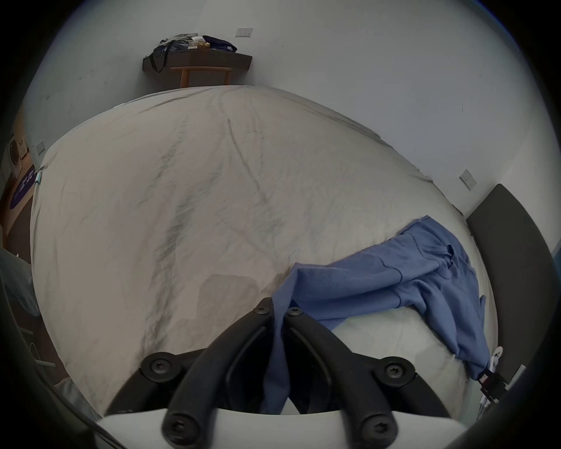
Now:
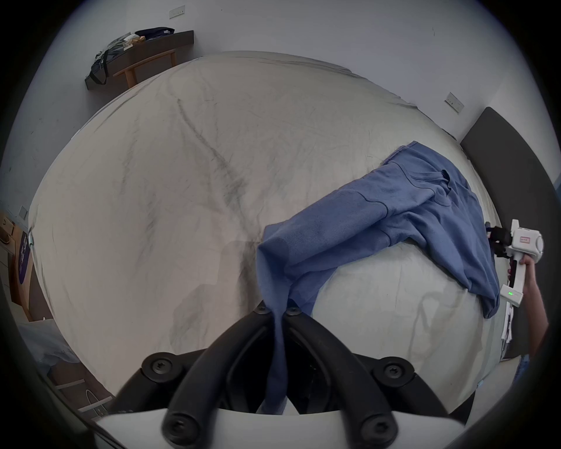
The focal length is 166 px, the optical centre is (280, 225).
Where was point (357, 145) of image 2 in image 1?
[379, 212]
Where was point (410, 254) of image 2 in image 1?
[410, 318]
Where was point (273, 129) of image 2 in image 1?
[311, 179]
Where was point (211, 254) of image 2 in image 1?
[236, 281]
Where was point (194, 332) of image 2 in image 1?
hidden
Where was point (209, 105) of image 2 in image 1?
[256, 137]
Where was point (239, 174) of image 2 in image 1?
[277, 213]
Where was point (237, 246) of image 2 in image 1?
[263, 282]
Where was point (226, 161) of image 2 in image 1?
[267, 196]
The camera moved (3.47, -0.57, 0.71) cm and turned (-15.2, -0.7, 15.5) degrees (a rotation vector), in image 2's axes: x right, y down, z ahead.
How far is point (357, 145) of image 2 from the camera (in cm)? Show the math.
Same point in image 1: (379, 212)
Lens distortion: too large to triangulate
Estimated depth ~ 24.8 cm
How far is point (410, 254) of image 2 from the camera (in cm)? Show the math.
Same point in image 1: (410, 318)
Lens distortion: too large to triangulate
Estimated depth ~ 16.5 cm
